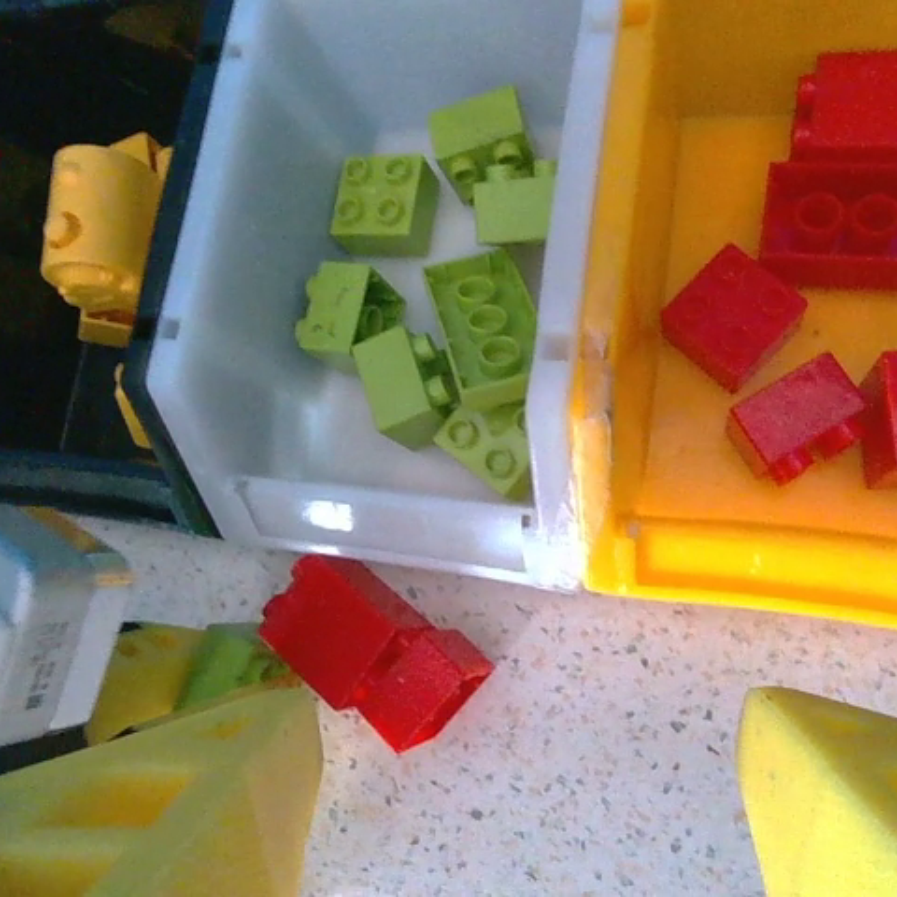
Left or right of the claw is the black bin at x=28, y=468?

For the black bin at x=28, y=468, it's left.

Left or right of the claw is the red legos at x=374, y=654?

For the red legos at x=374, y=654, it's left.

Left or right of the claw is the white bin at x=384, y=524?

For the white bin at x=384, y=524, it's left.

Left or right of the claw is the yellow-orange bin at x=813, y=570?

For the yellow-orange bin at x=813, y=570, it's right.

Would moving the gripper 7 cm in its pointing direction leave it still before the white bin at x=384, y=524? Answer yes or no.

yes

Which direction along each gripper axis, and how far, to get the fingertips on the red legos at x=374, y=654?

It's 4.5 cm left, 7.9 cm down and 10.3 cm forward.

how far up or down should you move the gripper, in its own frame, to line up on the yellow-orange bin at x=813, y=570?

The gripper should go 3.6 cm down.

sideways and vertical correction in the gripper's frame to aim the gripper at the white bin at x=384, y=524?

To line the gripper up with the white bin at x=384, y=524 in its own frame, it should move 4.1 cm left and 4.2 cm down.

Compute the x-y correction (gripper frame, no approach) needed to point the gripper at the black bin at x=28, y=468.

Go 17.4 cm left and 4.5 cm down.

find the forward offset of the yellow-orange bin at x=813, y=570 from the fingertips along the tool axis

It's 8.5 cm.

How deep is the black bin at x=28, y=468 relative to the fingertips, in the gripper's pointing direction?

I'd say 15.8 cm.

